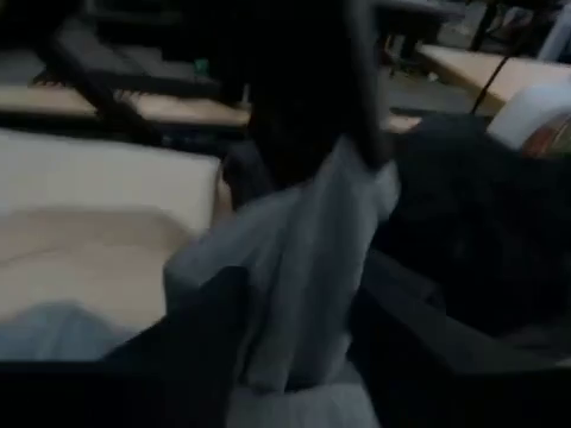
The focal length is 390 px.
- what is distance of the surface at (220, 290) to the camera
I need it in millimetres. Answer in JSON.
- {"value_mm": 87}
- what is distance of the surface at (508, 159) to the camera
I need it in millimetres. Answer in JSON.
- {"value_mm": 274}
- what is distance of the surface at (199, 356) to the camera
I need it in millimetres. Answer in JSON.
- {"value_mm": 73}
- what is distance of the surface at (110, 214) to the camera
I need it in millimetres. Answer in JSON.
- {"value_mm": 250}
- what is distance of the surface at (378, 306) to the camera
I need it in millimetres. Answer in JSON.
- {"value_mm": 89}
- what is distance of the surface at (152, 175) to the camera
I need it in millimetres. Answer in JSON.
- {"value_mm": 317}
